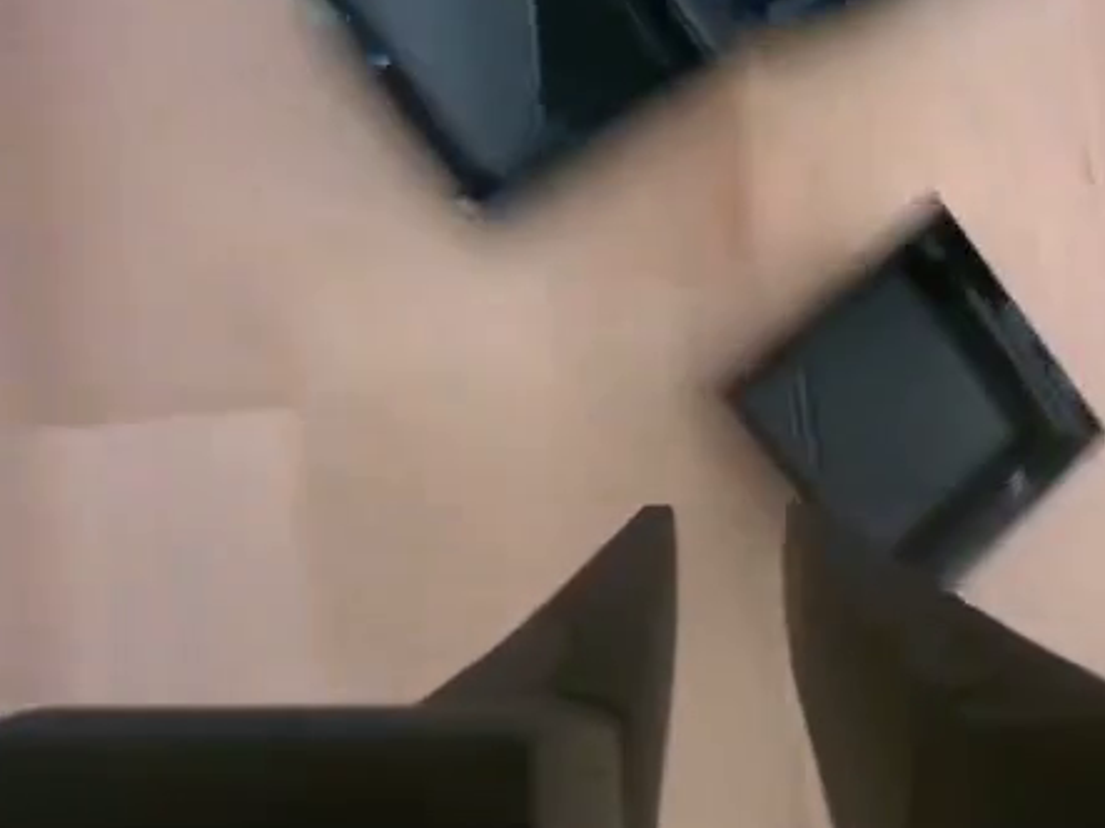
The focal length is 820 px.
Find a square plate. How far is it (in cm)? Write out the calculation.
Pixel: (916, 395)
Opposite edges: (828, 300), (1018, 518)
Apparent size = √((1018 - 828)² + (518 - 300)²) = 289 px
True size ≈ 6.0 cm
Distance = focal length × true size / apparent size = 820 × 6.0 / 289 = 17.0 cm
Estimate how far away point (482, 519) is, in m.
0.155
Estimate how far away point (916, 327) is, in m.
0.170
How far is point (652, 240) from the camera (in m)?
0.165
